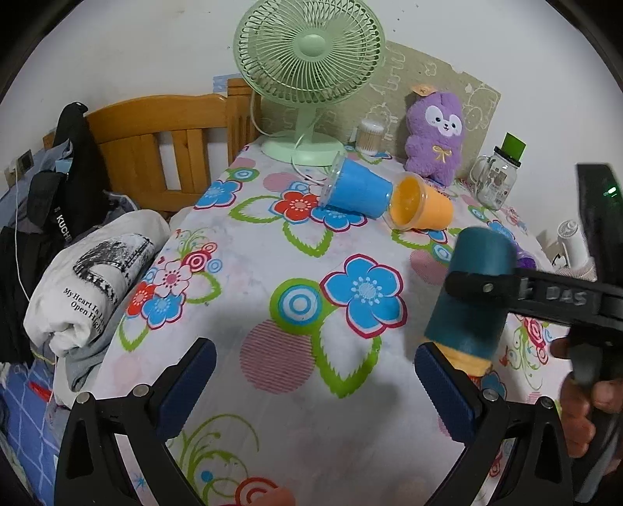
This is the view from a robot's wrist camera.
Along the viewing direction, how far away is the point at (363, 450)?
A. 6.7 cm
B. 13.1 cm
B
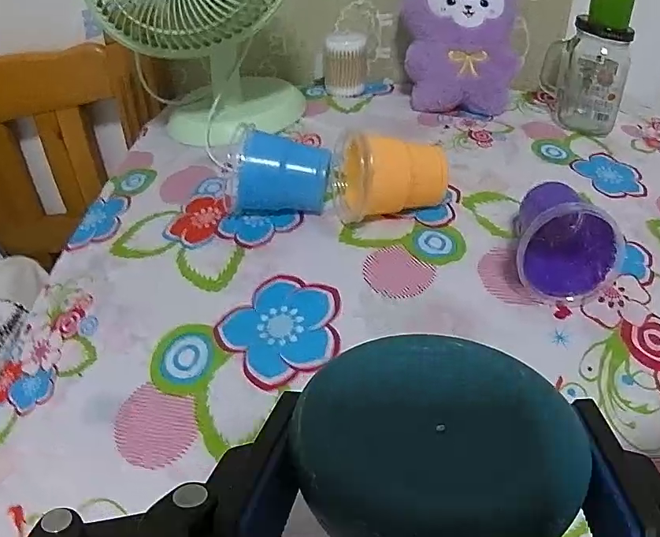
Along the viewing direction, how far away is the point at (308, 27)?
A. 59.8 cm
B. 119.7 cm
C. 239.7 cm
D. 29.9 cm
A
